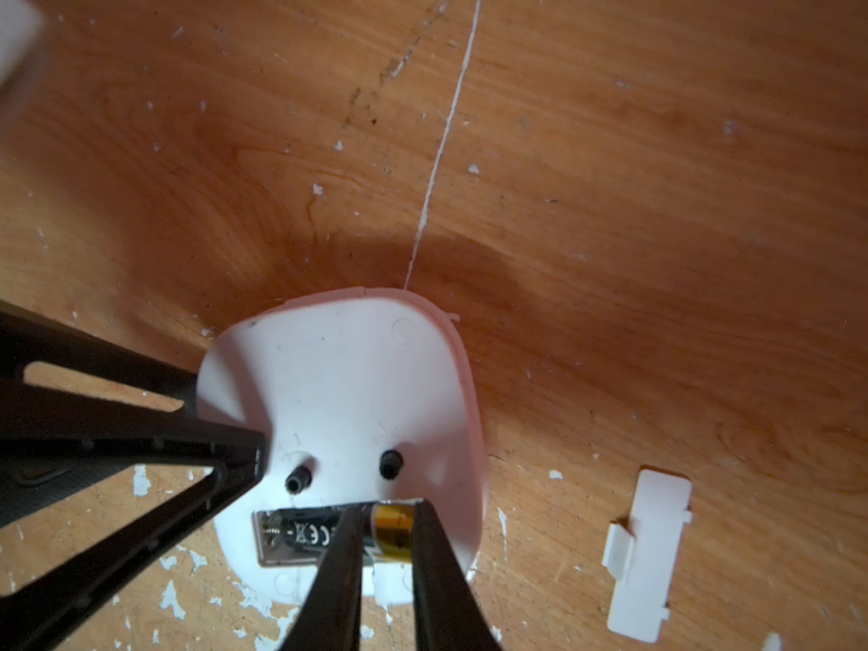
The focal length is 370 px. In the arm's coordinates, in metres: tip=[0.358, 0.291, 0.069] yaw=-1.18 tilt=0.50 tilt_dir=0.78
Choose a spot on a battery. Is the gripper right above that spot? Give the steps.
Battery: pixel (389, 525)
Where the gripper would land: (396, 511)
Error right in the image: about -0.002 m
Error up in the image: about -0.004 m
Image right, in the arm's axes = (cos(yaw), sin(yaw)) = (cos(-1.18), sin(-1.18)) = (0.381, -0.925)
Image up, in the arm's axes = (-sin(yaw), cos(yaw)) = (0.925, 0.381)
Move = error right * image right + error up * image up = -0.002 * (0.381, -0.925) + (-0.004) * (0.925, 0.381) = (-0.004, 0.000) m
New position = tip + move = (0.358, 0.291) + (-0.004, 0.000) = (0.354, 0.291) m
Length of the move = sqrt((-0.004)^2 + 0.000^2) = 0.004 m
Lined up (within 0.02 m)? 0.004 < 0.02, so yes
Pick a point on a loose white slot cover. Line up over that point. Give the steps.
Loose white slot cover: pixel (645, 546)
Where the gripper would land: (396, 511)
Error right in the image: about 0.084 m
Error up in the image: about -0.027 m
Image right, in the arm's axes = (cos(yaw), sin(yaw)) = (cos(-1.18), sin(-1.18)) = (0.381, -0.925)
Image up, in the arm's axes = (-sin(yaw), cos(yaw)) = (0.925, 0.381)
Move = error right * image right + error up * image up = 0.084 * (0.381, -0.925) + (-0.027) * (0.925, 0.381) = (0.007, -0.088) m
New position = tip + move = (0.358, 0.291) + (0.007, -0.088) = (0.365, 0.203) m
Length of the move = sqrt(0.007^2 + (-0.088)^2) = 0.088 m
Lined up already (within 0.02 m)? 0.088 >= 0.02, so no
